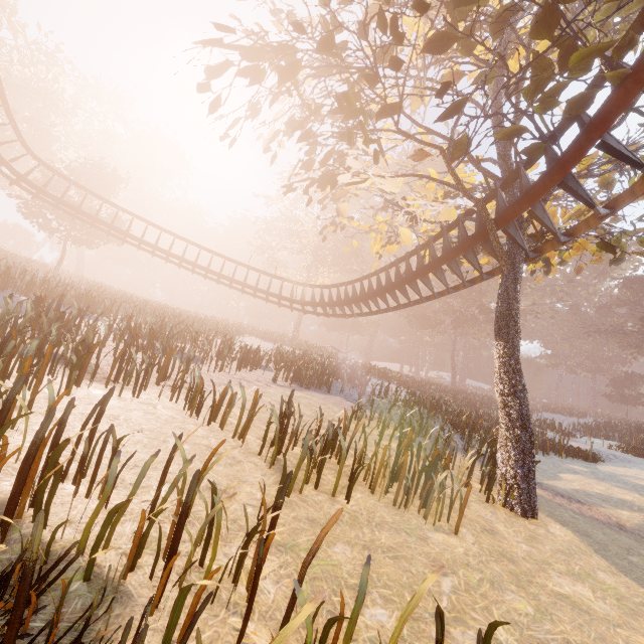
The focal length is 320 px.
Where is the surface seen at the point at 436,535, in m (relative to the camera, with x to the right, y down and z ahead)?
(1.84, 3.44, 5.19)

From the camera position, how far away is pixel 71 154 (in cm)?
3753

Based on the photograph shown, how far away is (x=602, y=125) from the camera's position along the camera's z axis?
5.63 meters

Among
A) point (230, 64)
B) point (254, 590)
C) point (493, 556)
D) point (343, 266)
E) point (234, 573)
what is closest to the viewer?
point (254, 590)

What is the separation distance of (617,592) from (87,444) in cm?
805

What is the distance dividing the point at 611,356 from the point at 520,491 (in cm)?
7704

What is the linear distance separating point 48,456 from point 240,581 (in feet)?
7.51

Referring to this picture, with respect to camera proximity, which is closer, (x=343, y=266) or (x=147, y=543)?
(x=147, y=543)

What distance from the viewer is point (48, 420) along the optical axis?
2809 mm

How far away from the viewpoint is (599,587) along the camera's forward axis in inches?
202

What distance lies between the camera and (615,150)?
19.1ft

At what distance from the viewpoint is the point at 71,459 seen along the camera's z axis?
3707 mm

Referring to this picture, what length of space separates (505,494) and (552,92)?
8176 millimetres

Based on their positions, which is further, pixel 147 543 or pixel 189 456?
pixel 189 456

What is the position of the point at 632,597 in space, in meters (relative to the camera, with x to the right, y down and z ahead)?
(4.93, 4.37, 5.11)

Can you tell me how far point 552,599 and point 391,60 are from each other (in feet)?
27.6

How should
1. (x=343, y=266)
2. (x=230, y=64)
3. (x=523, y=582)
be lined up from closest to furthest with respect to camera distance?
(x=523, y=582)
(x=230, y=64)
(x=343, y=266)

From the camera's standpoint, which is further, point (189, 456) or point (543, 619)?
point (189, 456)

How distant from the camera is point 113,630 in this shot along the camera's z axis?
2.36 meters

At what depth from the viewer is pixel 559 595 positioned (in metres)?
4.57

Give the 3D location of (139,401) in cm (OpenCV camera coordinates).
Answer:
(-385, 169, 679)

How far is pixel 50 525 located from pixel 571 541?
347 inches

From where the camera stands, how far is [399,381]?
3234 cm
